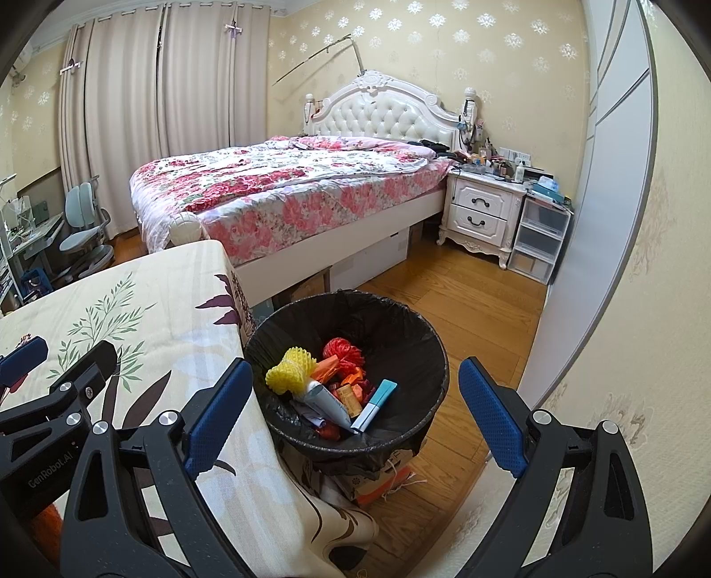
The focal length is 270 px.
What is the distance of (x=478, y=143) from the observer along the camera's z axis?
1763mm

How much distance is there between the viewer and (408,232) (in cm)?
164.8

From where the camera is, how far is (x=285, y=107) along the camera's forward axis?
9.343ft

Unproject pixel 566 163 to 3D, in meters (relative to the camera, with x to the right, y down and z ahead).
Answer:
(1.507, -0.885, 1.392)

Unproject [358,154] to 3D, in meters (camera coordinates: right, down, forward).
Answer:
(0.014, -0.813, 1.544)

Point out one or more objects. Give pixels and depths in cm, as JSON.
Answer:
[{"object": "bin", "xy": [413, 320], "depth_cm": 41.3}, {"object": "white tube", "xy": [326, 403], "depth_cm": 34.1}]

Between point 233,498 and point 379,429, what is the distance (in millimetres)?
215

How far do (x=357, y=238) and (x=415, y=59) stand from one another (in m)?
1.87

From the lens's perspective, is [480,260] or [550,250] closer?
[550,250]

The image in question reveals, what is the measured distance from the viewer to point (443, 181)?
166.7 cm

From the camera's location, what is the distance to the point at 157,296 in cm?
31.9

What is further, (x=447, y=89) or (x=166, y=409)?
(x=447, y=89)

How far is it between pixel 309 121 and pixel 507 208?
234.5cm

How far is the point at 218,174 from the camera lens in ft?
3.39

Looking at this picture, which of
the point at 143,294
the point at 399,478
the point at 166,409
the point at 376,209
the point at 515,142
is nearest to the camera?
the point at 166,409

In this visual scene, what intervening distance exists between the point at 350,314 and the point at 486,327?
3.287 feet

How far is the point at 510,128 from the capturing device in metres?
1.57

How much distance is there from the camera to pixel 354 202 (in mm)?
1122
